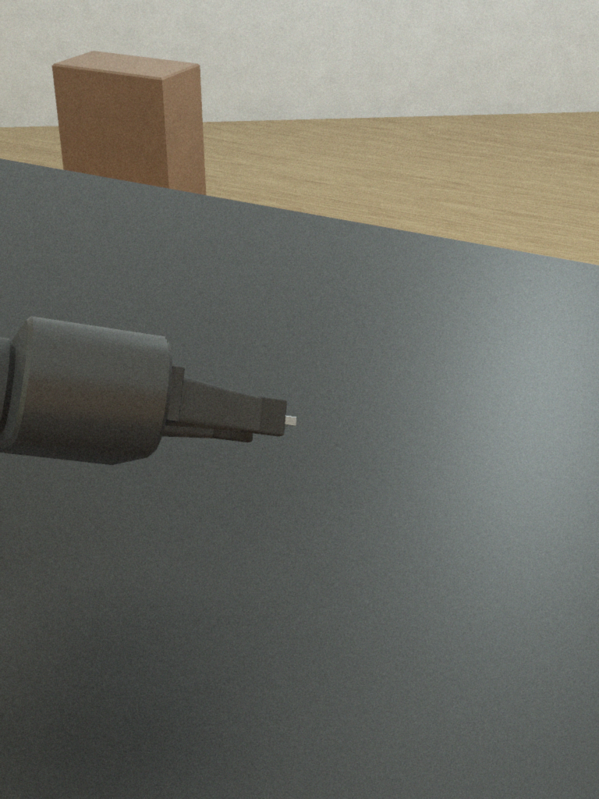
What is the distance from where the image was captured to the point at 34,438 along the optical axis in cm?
47.3

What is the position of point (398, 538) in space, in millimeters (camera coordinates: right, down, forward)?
(56, 79, 630)

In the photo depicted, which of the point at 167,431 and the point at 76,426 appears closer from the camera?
the point at 76,426

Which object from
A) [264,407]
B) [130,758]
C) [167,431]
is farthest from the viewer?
[167,431]

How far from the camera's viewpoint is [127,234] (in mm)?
1041

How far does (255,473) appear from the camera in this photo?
2.261ft

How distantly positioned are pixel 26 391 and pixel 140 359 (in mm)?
50

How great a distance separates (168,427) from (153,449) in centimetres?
8.3

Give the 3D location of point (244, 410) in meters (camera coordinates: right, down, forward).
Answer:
(-0.026, 0.005, 0.525)

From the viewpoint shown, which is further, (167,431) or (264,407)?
(167,431)

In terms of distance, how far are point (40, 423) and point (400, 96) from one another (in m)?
3.474

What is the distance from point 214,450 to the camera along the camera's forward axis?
71.2 centimetres

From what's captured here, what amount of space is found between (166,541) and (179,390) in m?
0.169

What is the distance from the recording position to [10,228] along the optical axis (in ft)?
3.467

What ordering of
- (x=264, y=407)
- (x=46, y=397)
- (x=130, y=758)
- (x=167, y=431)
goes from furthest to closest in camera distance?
(x=167, y=431) > (x=264, y=407) > (x=130, y=758) > (x=46, y=397)

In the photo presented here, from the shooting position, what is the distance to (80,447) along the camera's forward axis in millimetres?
483

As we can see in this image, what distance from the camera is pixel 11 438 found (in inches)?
18.84

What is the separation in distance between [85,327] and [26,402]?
0.145 ft

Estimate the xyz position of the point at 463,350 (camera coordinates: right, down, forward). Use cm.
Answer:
(12.3, -3.6, 83.2)

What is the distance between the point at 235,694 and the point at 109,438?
14.1cm

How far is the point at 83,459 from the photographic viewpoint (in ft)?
1.831

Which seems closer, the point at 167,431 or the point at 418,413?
the point at 167,431

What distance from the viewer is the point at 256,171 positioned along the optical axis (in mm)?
3285
